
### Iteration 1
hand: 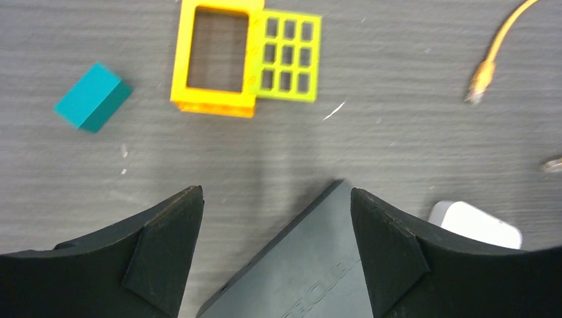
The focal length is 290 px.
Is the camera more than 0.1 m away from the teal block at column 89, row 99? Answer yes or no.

Yes

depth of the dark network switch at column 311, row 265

0.220 m

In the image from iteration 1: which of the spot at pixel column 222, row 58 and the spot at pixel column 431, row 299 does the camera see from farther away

The spot at pixel column 222, row 58


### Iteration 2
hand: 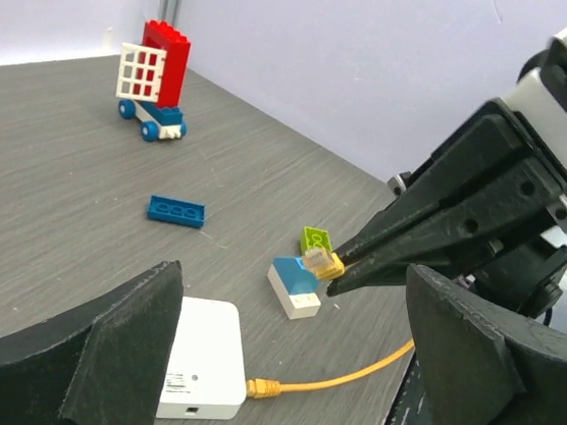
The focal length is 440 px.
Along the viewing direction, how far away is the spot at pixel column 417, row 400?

0.419 m

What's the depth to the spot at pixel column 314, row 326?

0.455 m

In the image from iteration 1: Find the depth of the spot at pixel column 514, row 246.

0.238 m


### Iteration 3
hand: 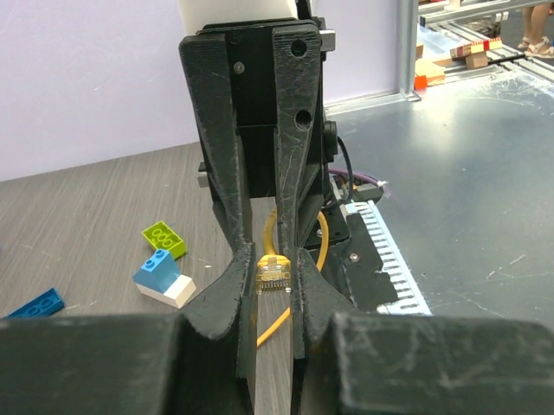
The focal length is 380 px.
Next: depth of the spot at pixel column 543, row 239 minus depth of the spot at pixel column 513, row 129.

-0.185 m


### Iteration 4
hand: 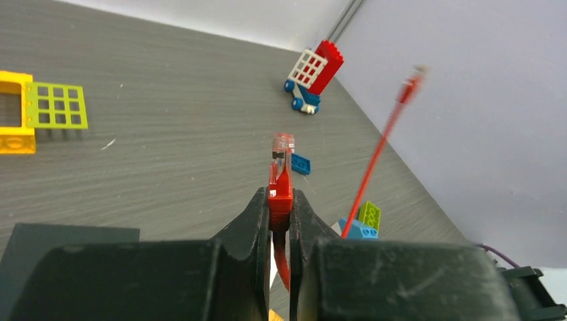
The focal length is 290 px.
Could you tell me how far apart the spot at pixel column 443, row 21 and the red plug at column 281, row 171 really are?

0.793 m

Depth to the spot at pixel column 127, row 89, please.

0.445 m

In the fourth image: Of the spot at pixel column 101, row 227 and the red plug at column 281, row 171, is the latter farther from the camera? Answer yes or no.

No

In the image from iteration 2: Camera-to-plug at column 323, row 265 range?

0.203 m


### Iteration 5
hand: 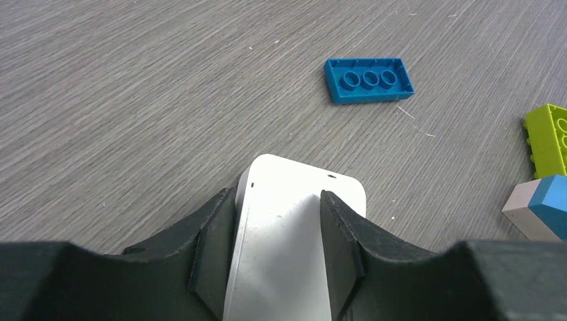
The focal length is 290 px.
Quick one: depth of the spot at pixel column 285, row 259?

0.136 m

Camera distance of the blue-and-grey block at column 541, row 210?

0.190 m

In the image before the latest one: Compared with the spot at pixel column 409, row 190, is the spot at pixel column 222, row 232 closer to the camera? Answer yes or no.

Yes

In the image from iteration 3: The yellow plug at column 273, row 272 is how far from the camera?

0.129 m

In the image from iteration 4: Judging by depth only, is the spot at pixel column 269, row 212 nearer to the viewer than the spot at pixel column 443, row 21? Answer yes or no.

Yes

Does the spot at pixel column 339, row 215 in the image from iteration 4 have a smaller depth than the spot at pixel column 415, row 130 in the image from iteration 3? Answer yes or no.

Yes

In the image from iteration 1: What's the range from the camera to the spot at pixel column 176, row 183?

0.242 m

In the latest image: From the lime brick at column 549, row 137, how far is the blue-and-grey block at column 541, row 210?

0.080 m

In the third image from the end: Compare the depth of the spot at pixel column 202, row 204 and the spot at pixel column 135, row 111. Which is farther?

The spot at pixel column 135, row 111

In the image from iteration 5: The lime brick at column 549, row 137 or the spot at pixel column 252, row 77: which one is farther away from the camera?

The lime brick at column 549, row 137

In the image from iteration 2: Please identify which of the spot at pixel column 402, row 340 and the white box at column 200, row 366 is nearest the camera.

The white box at column 200, row 366

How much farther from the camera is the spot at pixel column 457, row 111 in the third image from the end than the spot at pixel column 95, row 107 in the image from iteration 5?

0.515 m

